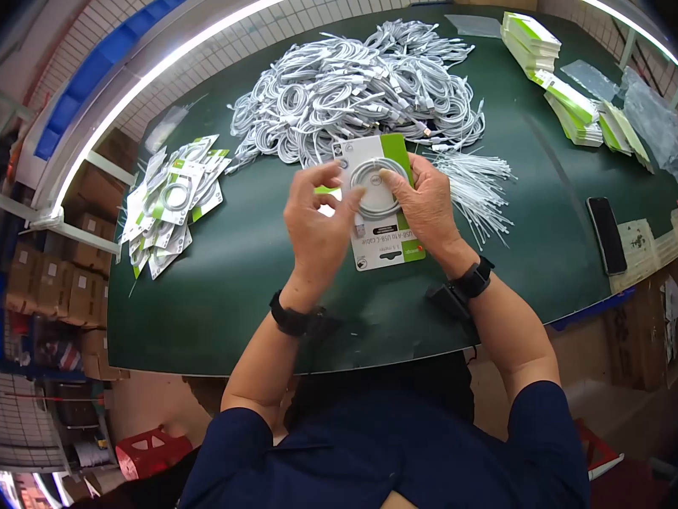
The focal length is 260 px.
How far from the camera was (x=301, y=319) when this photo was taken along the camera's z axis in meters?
0.33

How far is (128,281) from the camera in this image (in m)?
0.64

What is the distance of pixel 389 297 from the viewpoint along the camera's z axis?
1.437 feet

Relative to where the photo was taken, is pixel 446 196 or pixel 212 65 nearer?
pixel 446 196

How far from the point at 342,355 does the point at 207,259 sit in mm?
400

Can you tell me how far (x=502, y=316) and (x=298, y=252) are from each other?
0.27 m

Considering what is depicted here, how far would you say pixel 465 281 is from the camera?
1.037ft

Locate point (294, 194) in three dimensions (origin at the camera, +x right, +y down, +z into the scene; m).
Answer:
(-0.050, -0.067, 0.288)

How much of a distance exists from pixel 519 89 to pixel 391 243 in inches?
23.07

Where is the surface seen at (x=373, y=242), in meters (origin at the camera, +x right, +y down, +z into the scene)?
(0.046, -0.017, 0.357)

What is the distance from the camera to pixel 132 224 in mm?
616

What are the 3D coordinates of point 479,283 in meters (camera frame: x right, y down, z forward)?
(0.183, 0.036, 0.304)

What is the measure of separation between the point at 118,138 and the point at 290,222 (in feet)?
6.83

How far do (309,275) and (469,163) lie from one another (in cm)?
37.7

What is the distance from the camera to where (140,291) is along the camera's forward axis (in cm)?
60.2

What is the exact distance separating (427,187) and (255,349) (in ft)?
1.02

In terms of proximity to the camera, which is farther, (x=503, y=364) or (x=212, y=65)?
(x=212, y=65)

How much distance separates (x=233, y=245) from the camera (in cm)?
58.2

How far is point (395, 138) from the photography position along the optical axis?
12.96 inches

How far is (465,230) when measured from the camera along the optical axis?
0.42 meters
